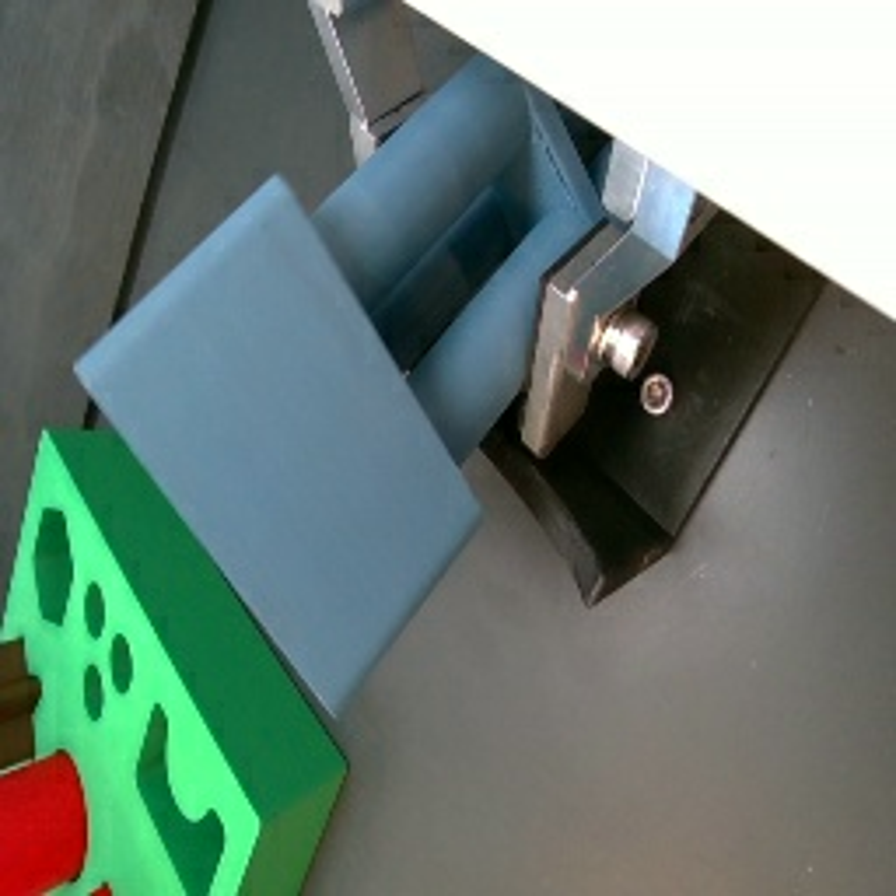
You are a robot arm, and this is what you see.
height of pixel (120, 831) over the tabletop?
50 millimetres
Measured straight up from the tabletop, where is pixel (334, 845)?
0 millimetres
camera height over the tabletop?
186 millimetres
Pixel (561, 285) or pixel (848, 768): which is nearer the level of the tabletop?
pixel (848, 768)
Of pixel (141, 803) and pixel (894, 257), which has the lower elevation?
pixel (141, 803)
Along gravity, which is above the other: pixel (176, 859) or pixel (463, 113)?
pixel (463, 113)
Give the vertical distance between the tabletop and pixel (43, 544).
45 millimetres
